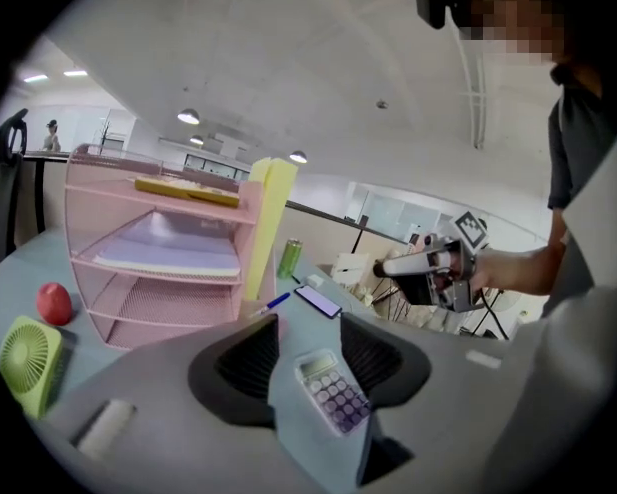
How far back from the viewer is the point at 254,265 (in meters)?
0.251

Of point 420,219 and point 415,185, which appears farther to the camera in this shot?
point 420,219

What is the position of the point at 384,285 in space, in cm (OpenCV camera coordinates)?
(100.5, 51.8, 184.7)

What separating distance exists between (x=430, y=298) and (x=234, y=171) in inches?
313.15

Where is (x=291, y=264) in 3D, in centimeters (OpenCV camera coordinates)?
(-6.0, 6.2, 52.6)

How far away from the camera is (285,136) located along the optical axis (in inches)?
191.22

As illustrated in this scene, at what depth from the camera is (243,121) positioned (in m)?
4.095

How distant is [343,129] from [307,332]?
4997 millimetres

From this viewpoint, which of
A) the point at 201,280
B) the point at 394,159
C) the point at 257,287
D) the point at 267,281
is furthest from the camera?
the point at 394,159

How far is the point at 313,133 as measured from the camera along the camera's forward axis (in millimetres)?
4264

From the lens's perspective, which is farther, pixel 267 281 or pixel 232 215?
pixel 267 281

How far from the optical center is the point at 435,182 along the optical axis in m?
2.422

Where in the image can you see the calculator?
(333, 392)

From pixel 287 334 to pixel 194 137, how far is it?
687.8 centimetres

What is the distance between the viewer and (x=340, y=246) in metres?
1.091

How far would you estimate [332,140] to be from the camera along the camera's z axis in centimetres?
442.9

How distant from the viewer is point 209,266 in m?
0.168

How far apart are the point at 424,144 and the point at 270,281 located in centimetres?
420.4
